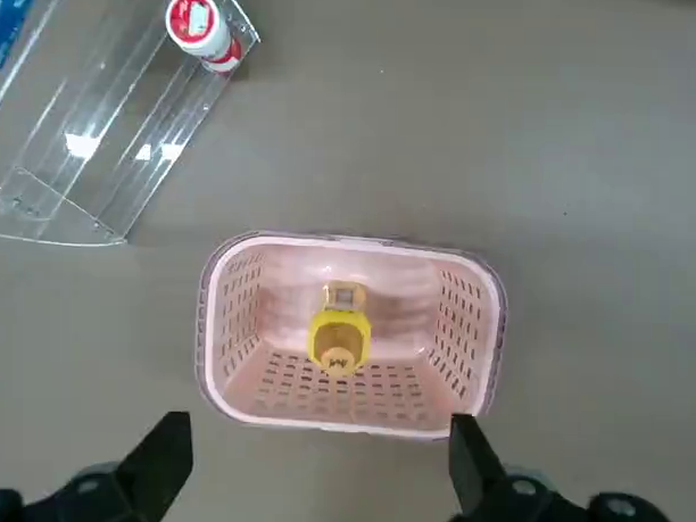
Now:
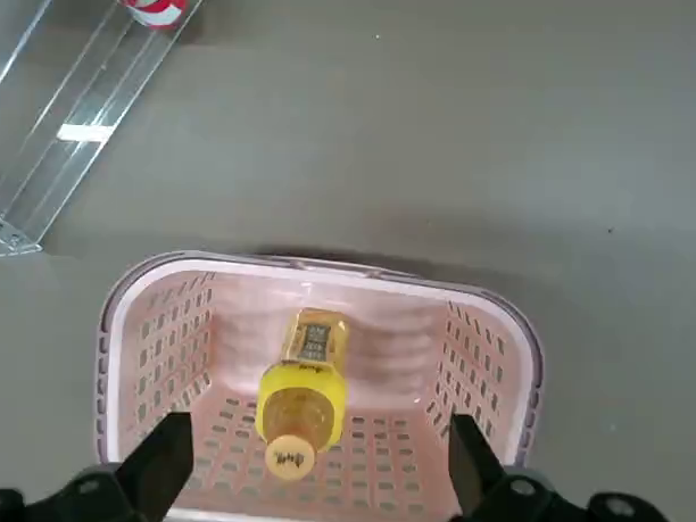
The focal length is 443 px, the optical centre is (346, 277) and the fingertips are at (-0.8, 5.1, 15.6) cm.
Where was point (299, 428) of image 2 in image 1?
[343, 343]
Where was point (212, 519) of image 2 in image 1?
[277, 423]
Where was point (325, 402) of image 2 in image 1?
[358, 331]
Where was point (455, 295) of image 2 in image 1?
[443, 255]
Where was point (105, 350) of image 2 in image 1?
[203, 302]
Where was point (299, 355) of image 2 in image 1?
[335, 304]
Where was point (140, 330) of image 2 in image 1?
[223, 290]
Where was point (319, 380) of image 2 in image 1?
[352, 317]
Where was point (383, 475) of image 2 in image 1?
[397, 399]
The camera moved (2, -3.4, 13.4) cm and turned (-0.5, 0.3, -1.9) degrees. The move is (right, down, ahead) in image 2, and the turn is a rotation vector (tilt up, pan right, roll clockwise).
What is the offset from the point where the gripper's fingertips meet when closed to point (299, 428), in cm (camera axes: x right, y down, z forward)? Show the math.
Same point in image 1: (343, 343)
Lens distortion: small
Corrected for the turn = (343, 343) rotated by (0.5, -0.3, 1.9) degrees = (339, 339)
Parallax in y = 339 − 428 = -89 px
Pixels from centre = 339 − 277 = 62 px
Depth = (focal length × move down − pixels from centre × move ahead) ÷ parallax = (443 × (-3.4) − 62 × 13.4) ÷ (-89) = (-1506.2 − 830.8) ÷ (-89) = -2337 ÷ (-89) = 26.3 cm
Right of the camera = (x − centre x) × depth ÷ focal length = (299 − 346) × 26.3 ÷ 443 = -2.8 cm
Down from the camera = (y − centre y) × depth ÷ focal length = (428 − 277) × 26.3 ÷ 443 = 9.0 cm
Offset = (right, down, depth) − fingertips = (-2.8, 9.0, 26.3) − (-0.8, 5.1, 15.6) = (-2.0, 3.9, 10.7) cm
Is that point where the fingertips would close? no
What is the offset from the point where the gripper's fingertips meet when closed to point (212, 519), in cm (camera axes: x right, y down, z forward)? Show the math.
Same point in image 1: (277, 423)
Lens distortion: small
Corrected for the turn = (277, 423) rotated by (0.5, -0.3, 1.9) degrees = (270, 416)
Parallax in y = 416 − 519 = -103 px
Pixels from centre = 416 − 277 = 139 px
Depth = (focal length × move down − pixels from centre × move ahead) ÷ parallax = (443 × (-3.4) − 139 × 13.4) ÷ (-103) = (-1506.2 − 1862.6) ÷ (-103) = -3368.8 ÷ (-103) = 32.7 cm
Right of the camera ≈ -10.0 cm
Down from the camera ≈ 18.1 cm
Offset = (right, down, depth) − fingertips = (-10.0, 18.1, 32.7) − (-0.8, 5.1, 15.6) = (-9.2, 13.0, 17.1) cm
Is that point where the fingertips would close? no
